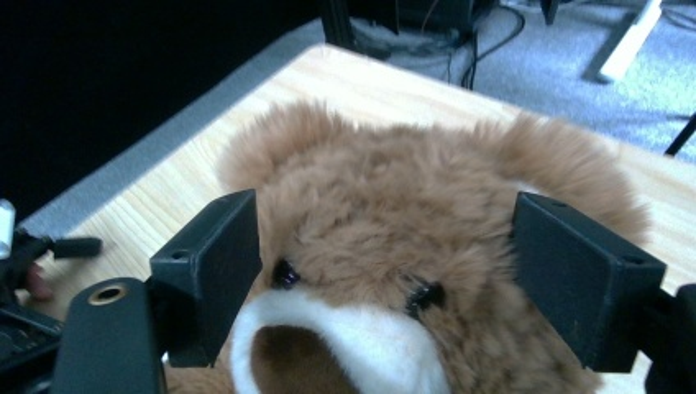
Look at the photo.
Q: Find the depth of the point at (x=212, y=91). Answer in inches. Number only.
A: 64.7
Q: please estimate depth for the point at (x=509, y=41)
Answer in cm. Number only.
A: 153.3
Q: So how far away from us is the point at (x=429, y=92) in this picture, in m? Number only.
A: 0.463
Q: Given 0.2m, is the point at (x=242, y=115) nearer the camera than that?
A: no
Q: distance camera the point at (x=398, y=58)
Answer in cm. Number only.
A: 154.1
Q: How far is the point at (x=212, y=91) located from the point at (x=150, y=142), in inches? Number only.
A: 14.3
